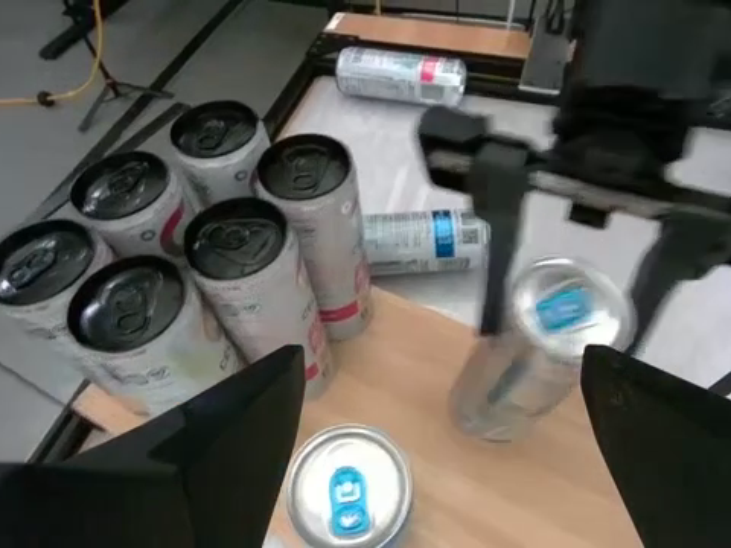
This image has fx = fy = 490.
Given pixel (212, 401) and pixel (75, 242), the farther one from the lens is pixel (75, 242).
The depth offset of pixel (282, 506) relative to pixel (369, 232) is -12 cm.
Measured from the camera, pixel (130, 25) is 248 cm away.
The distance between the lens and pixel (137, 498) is 5 cm.
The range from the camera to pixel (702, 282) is 44 cm.
